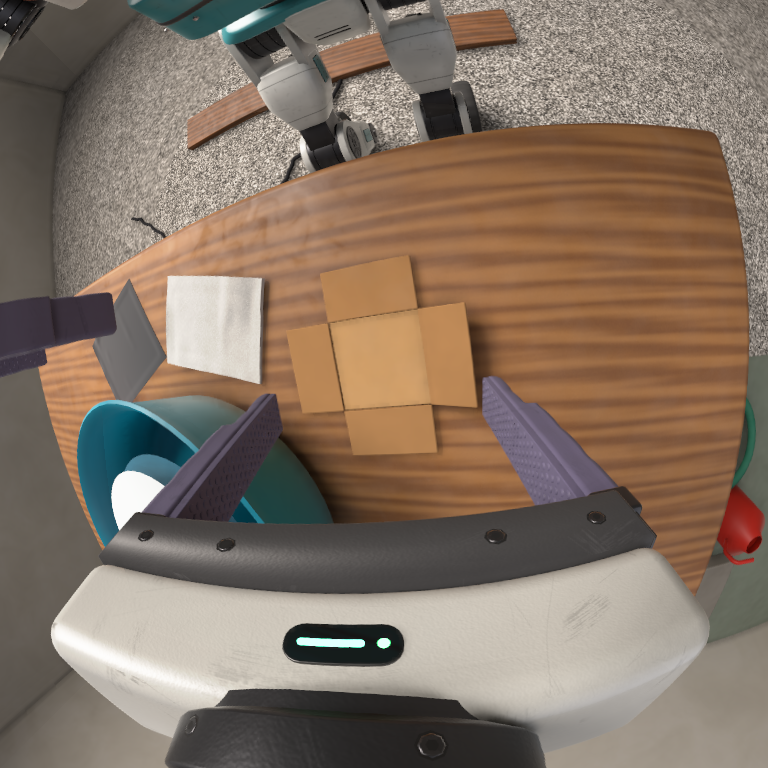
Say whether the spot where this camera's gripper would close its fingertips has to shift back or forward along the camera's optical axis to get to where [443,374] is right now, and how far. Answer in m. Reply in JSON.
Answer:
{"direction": "forward", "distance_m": 0.143}

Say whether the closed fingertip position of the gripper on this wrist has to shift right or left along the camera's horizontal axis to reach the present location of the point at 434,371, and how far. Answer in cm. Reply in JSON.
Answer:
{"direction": "right", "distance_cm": 5.3}

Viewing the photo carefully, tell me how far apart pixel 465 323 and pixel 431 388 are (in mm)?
80

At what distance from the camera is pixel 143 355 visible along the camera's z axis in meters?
0.494

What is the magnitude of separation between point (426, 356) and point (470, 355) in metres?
0.051

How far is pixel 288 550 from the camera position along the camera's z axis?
2.68 inches

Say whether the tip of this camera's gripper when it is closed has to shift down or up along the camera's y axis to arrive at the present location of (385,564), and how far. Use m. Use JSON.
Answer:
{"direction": "down", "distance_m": 0.023}

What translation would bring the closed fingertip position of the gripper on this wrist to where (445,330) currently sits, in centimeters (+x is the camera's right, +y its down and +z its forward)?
(6.1, -6.3, 12.8)

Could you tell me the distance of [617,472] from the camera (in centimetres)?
33.3

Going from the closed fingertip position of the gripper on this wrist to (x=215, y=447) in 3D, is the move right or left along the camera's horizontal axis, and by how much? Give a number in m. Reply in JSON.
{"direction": "left", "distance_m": 0.069}

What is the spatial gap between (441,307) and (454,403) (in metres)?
0.095

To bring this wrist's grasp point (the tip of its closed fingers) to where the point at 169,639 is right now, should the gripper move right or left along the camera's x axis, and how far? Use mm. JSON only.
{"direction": "left", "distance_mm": 34}

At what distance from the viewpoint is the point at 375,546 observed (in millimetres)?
68

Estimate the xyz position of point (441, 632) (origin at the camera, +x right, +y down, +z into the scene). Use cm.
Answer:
(0.9, 3.9, 4.6)

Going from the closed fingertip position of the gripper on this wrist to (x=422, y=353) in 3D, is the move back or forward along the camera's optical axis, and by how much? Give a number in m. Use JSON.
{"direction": "forward", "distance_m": 0.156}

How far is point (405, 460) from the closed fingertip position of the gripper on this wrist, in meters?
0.210

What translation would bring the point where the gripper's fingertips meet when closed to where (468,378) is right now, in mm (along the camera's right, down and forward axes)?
(82, -17, 125)

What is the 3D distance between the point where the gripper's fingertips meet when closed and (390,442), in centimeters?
19.5

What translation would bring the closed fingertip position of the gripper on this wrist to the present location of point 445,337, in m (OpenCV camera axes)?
(0.061, -0.056, 0.131)

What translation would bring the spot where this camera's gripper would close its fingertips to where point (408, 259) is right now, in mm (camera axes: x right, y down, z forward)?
(27, -136, 134)
